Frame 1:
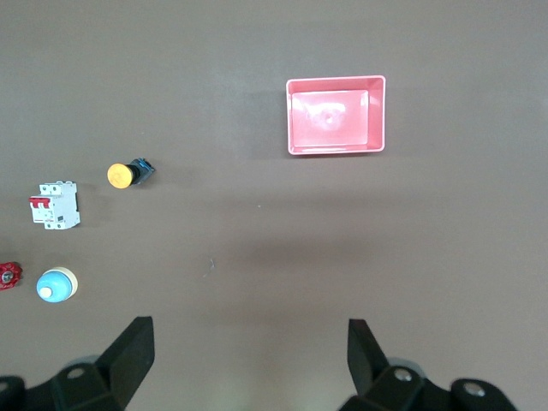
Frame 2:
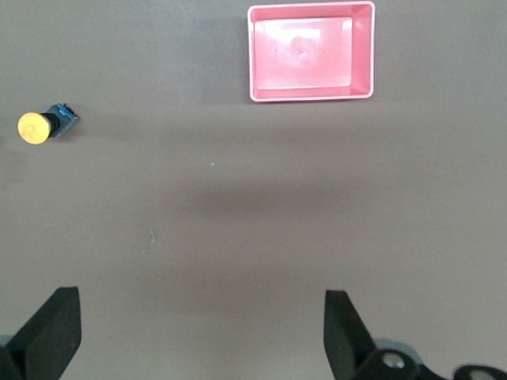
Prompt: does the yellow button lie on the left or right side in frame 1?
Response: Left.

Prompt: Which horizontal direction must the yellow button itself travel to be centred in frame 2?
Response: Right.

